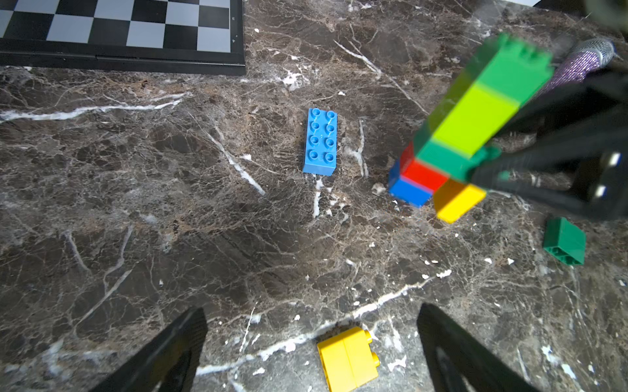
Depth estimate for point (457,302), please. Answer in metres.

0.216 metres

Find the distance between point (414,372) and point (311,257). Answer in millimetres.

126 millimetres

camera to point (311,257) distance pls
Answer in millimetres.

206 millimetres

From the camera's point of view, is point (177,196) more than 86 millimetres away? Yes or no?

yes

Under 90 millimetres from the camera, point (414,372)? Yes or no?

no

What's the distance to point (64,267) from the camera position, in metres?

0.170 metres

